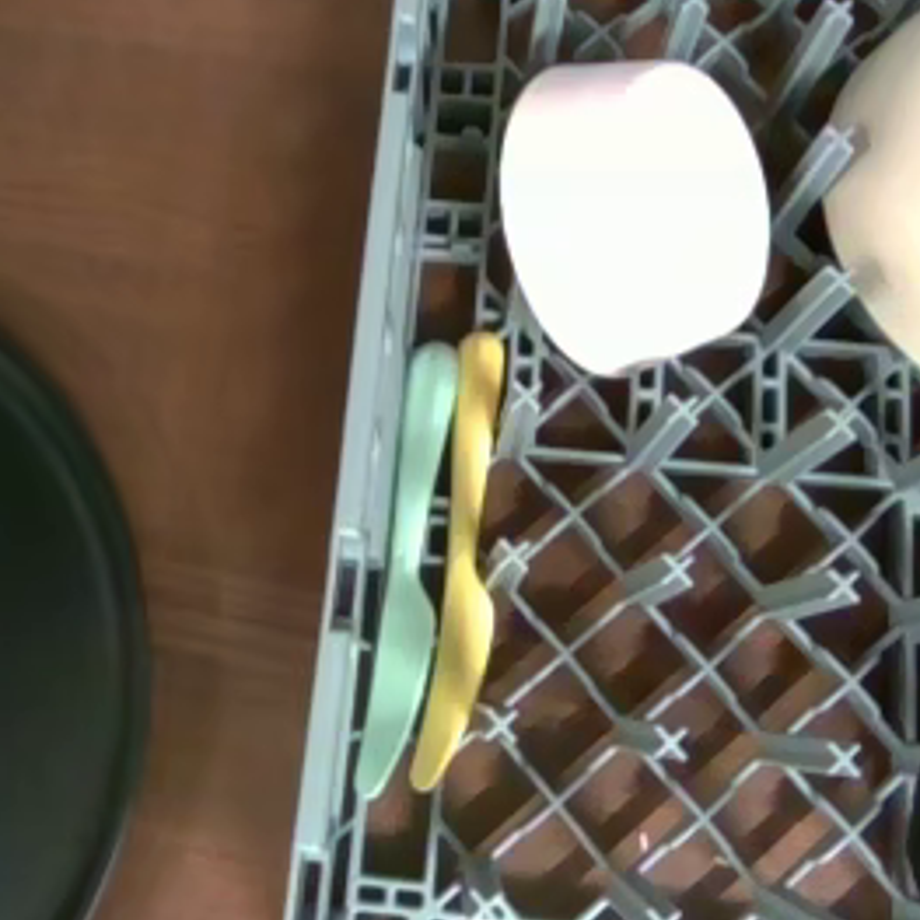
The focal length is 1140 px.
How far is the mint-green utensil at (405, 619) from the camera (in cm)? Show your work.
Actual size ≈ 16.8 cm
Edges: (384, 784), (442, 344)
Size in pixels = √((442 - 384)² + (784 - 344)²) = 444 px
Distance = focal length × actual size / size in pixels = 1140 × 16.8 / 444 = 43.1 cm
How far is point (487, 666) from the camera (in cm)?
44.0
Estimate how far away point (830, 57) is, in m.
0.45
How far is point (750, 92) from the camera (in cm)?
50.2
